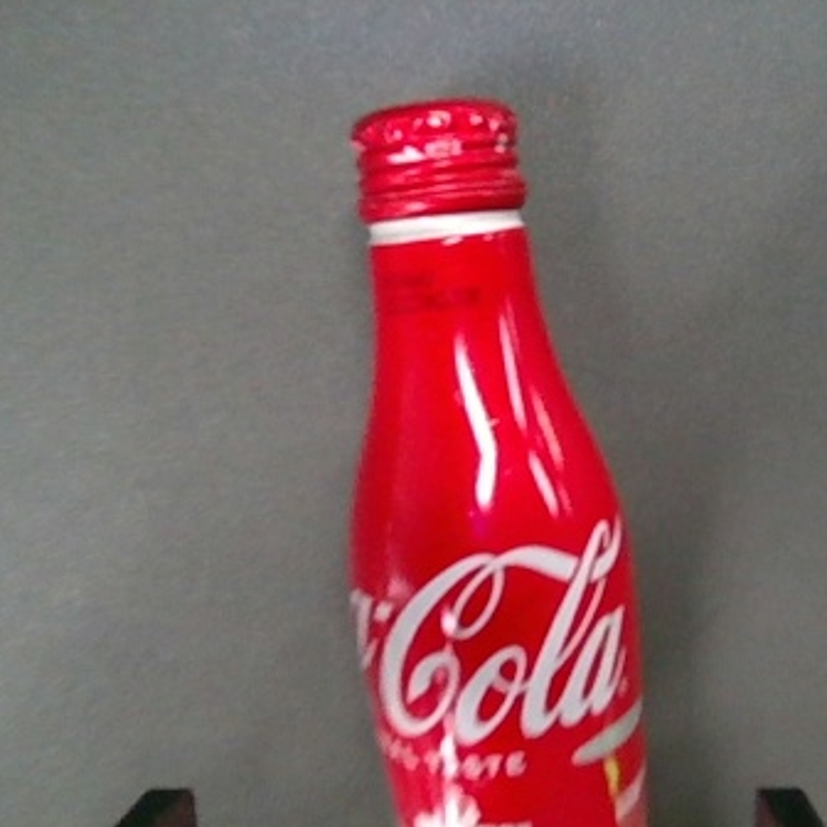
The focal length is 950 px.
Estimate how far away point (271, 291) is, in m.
0.183
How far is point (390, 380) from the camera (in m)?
0.152
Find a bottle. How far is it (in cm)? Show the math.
Position in the image: (491, 628)
Opposite edges: (352, 603), (634, 577)
Apparent span = √((634 - 352)² + (603 - 577)²) = 283 px
Real span ≈ 4.7 cm
Distance from the camera = focal length × real span / apparent span = 950 × 4.7 / 283 = 15.8 cm
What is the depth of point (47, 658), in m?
0.195
